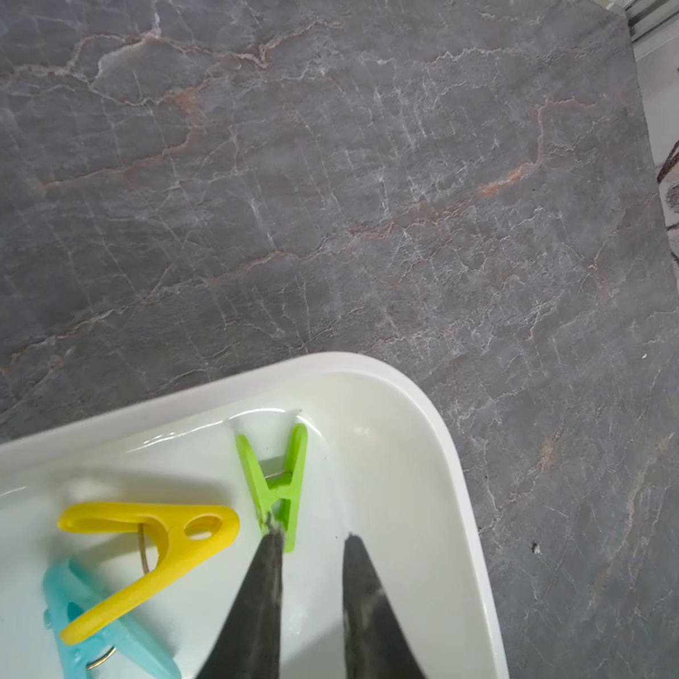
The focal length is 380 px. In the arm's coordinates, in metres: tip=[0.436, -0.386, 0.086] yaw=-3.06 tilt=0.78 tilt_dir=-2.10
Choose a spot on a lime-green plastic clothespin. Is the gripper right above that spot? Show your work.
Lime-green plastic clothespin: at (274, 481)
Spot straight below the gripper: (230, 493)
Error right in the image ≈ 0.017 m
Error up in the image ≈ 0.004 m
Image right, in the arm's axes = (cos(yaw), sin(yaw)) = (cos(-3.06), sin(-3.06)) = (-0.997, -0.082)
Image up, in the arm's axes = (-sin(yaw), cos(yaw)) = (0.082, -0.997)
Move = error right * image right + error up * image up = 0.017 * (-0.997, -0.082) + 0.004 * (0.082, -0.997) = (-0.017, -0.005) m
Target = tip + move = (0.436, -0.386) + (-0.017, -0.005) = (0.419, -0.391) m
Distance to move = sqrt((-0.017)^2 + (-0.005)^2) = 0.018 m
Lined up (within 0.02 m)? 0.018 < 0.02, so yes
